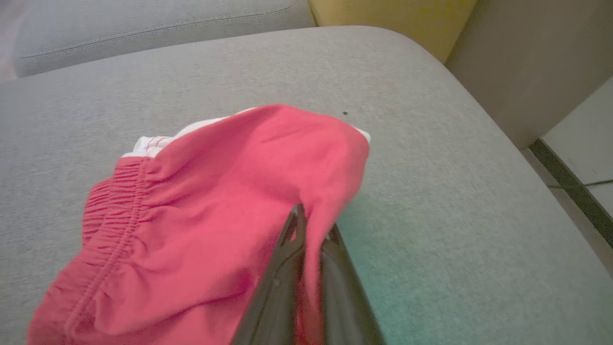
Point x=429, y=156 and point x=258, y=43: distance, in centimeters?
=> About 24.3 centimeters.
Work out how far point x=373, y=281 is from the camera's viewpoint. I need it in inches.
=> Its depth is about 5.8 inches.
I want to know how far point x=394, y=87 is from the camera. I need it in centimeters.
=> About 24.7 centimeters.
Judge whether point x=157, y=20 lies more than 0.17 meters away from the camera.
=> yes
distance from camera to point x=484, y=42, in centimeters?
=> I'd say 47.4 centimeters.
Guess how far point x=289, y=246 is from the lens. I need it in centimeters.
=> 7.8 centimeters.
